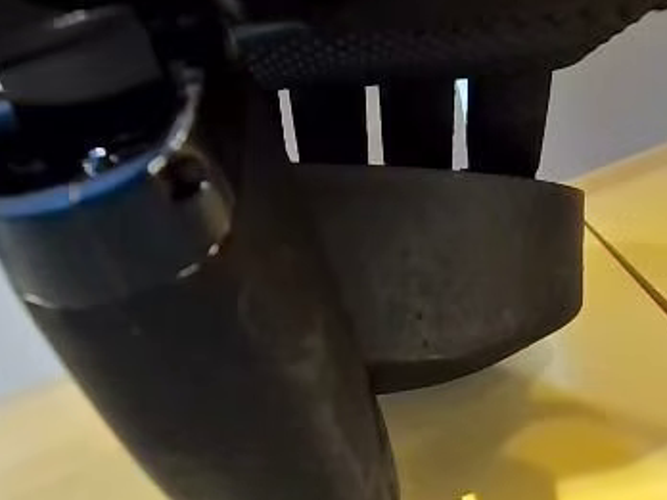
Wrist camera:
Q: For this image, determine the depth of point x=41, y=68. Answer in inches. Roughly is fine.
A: The depth is 2 in.
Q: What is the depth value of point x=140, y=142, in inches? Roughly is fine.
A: Maybe 2 in.
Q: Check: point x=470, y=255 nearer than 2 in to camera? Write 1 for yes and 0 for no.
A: 0
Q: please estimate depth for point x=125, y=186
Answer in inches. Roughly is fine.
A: It's roughly 2 in from the lens.
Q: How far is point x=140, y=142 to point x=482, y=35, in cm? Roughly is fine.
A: About 4 cm.
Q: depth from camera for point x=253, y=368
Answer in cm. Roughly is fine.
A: Point x=253, y=368 sits about 6 cm away.
